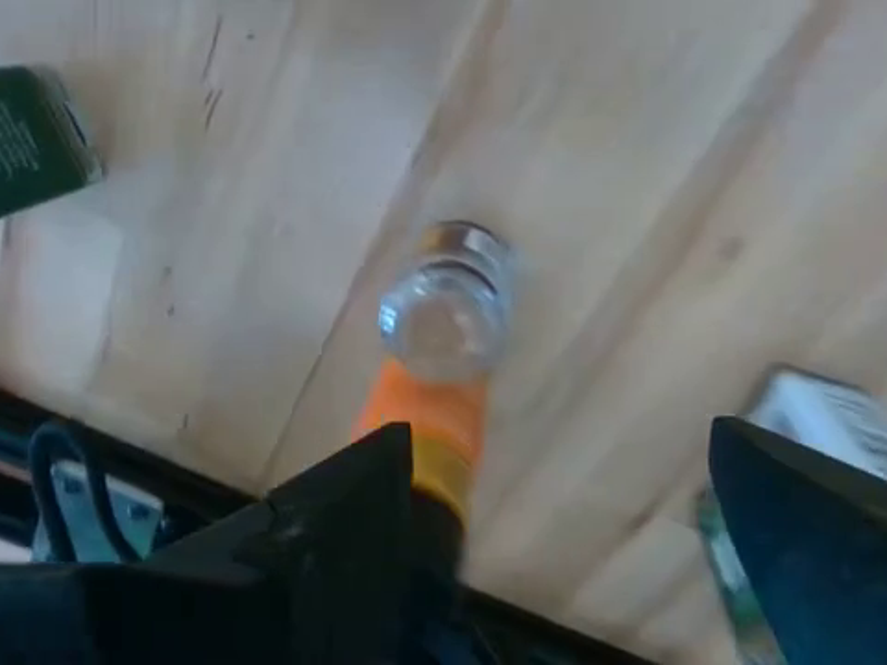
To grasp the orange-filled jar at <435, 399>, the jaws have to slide left.
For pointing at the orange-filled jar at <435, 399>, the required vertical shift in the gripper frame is down.
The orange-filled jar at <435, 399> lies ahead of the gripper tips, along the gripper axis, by 0.09 m.
